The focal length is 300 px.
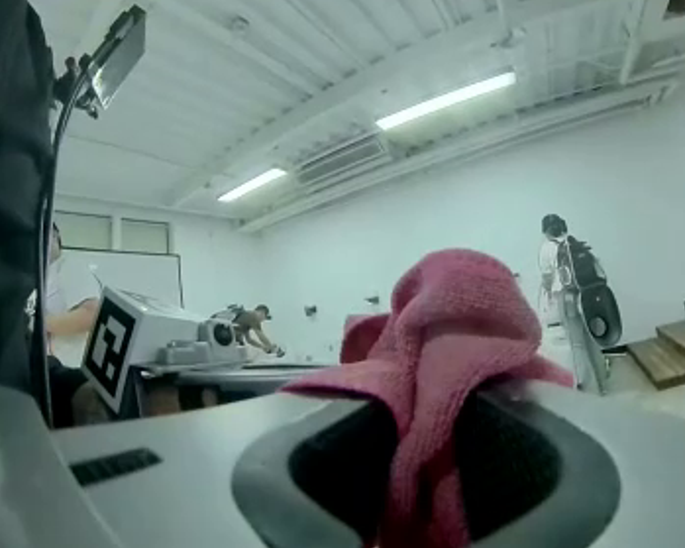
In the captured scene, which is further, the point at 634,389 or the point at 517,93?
the point at 517,93

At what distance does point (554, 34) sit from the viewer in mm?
1461

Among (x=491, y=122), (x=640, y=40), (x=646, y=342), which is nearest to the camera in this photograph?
(x=640, y=40)

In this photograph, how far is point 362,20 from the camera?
62.22 inches

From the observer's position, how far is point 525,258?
111.22 inches

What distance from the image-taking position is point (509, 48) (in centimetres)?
133.0

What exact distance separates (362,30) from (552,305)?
294.2 centimetres

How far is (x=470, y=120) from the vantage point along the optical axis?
2.892 m

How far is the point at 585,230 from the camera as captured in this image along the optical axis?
7.811ft

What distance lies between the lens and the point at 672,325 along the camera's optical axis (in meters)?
1.821

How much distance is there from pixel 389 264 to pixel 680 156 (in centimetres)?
370.4

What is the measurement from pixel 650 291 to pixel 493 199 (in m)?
2.034

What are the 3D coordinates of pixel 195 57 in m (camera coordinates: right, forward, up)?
(-1.183, 1.830, 1.495)

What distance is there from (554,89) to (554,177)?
3.263 feet

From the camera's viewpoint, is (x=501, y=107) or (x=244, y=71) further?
(x=501, y=107)

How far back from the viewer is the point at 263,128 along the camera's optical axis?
112.24 inches

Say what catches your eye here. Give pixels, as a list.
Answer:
- cloth (436, 327)

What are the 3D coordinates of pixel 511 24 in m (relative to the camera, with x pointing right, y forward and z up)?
(1.032, 1.309, 1.654)
